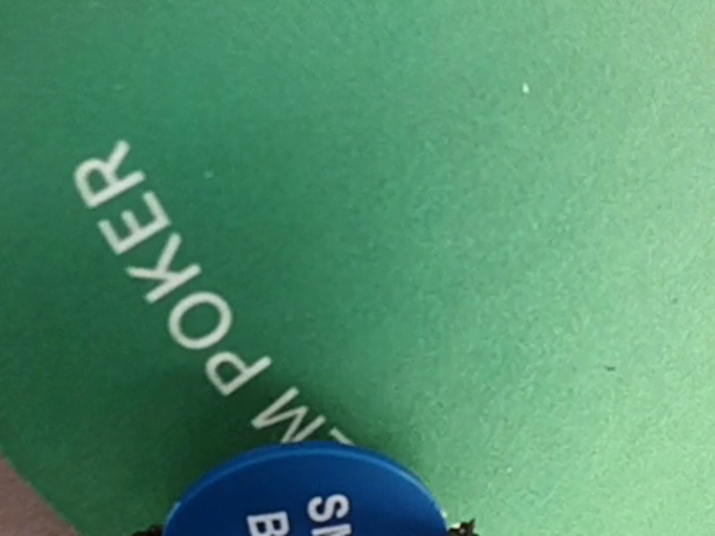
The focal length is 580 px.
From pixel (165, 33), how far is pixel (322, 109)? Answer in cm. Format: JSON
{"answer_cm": 2.9}
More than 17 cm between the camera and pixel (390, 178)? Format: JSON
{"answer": false}
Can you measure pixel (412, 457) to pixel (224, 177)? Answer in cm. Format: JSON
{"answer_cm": 6.2}
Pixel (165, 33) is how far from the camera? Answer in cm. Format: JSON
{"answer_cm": 8.5}
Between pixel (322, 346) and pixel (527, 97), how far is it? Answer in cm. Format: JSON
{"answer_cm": 5.7}
